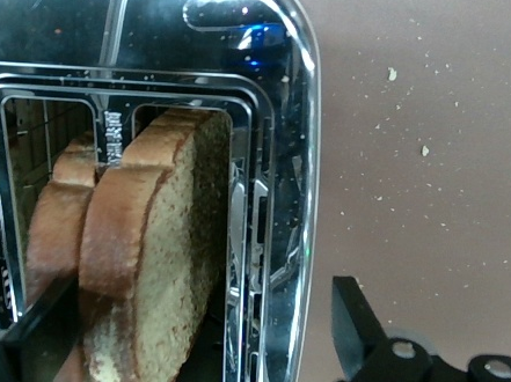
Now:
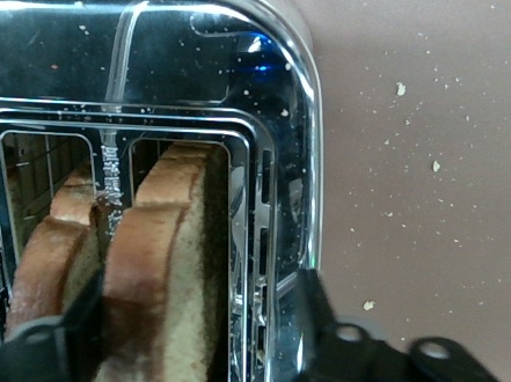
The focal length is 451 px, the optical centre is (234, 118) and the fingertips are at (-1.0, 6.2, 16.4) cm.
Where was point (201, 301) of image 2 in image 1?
[184, 268]
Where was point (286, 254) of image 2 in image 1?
[283, 220]
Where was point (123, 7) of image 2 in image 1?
out of view
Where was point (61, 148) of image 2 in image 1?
[59, 120]
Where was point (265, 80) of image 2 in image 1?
[267, 46]
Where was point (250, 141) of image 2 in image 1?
[252, 108]
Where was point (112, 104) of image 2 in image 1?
[116, 70]
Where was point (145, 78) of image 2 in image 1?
[148, 43]
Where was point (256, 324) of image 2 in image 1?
[252, 293]
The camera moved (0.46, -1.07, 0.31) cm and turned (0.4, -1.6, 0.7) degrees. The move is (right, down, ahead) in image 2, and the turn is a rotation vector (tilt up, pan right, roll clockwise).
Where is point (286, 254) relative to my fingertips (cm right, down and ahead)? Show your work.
Same point in image 1: (283, 220)
Lens distortion: small
Corrected for the turn = (283, 220) rotated by (-0.4, 1.6, -0.7) degrees = (297, 223)
Parallax in y = 223 − 254 = -31 px
Pixels from centre = 223 − 118 = 105 px
Depth = (focal length × move down − pixels from centre × move ahead) / parallax = (451 × (-1.07) − 105 × 0.31) / (-31) = (-482.57 − 32.55) / (-31) = -515.12 / (-31) = 16.6 cm
Right of the camera = (x − centre x) × depth / focal length = (286 − 234) × 16.6 / 451 = 1.9 cm
Down from the camera = (y − centre y) × depth / focal length = (254 − 118) × 16.6 / 451 = 5.0 cm
Offset = (right, down, depth) − fingertips = (1.9, 5.0, 16.6) − (-1.0, 6.2, 16.4) = (2.9, -1.2, 0.2) cm
If I closed now, would that point be between the fingertips? maybe
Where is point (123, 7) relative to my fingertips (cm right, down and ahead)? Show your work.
Same point in image 1: out of view, so can't triangulate
Estimated depth ≈ 14.8 cm
Right of the camera = (x − centre x) × depth / focal length = (123 − 234) × 14.8 / 451 = -3.6 cm
Down from the camera = (y − centre y) × depth / focal length = (7 − 118) × 14.8 / 451 = -3.6 cm
Offset = (right, down, depth) − fingertips = (-3.6, -3.6, 14.8) − (-1.0, 6.2, 16.4) = (-2.6, -9.8, -1.6) cm
If I closed now, would that point be between the fingertips? no
